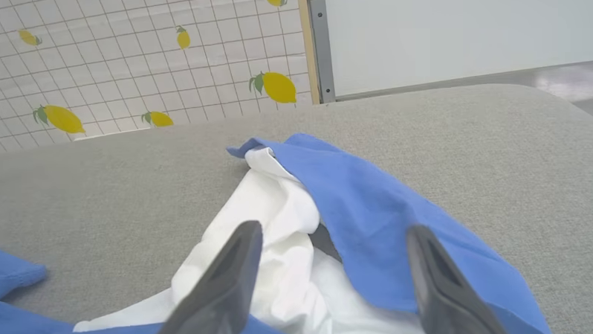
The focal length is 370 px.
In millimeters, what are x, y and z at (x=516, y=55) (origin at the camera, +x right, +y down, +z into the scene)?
(672, -340, 1106)

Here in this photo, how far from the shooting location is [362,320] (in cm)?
21.4

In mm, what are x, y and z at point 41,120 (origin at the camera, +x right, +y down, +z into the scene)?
(-679, -122, 1035)

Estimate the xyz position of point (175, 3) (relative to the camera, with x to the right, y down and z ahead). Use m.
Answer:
(-0.271, -0.368, 0.882)

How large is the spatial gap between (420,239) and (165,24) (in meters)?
0.943

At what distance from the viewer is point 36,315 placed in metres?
0.258

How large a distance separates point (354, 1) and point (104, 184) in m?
0.858

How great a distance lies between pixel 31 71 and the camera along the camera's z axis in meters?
0.961

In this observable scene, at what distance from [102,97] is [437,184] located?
3.104 ft

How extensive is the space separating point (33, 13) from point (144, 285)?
89.5 centimetres

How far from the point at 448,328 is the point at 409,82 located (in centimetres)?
115.8

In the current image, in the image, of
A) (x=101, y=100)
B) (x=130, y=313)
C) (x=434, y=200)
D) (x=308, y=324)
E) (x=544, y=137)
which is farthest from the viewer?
(x=101, y=100)

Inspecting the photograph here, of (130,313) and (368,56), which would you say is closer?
(130,313)

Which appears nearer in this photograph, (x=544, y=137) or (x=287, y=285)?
(x=287, y=285)

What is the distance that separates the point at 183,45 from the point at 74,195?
0.636 meters

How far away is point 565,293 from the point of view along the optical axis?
8.55 inches

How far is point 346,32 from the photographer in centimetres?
106.9

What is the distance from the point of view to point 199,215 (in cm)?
32.6

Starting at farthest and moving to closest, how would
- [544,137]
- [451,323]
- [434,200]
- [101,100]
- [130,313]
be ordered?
[101,100], [544,137], [434,200], [130,313], [451,323]

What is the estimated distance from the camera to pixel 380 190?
268mm

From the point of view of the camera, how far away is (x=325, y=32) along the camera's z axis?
3.394 ft

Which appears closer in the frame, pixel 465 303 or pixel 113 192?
pixel 465 303

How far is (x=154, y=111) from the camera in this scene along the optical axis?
3.363 feet
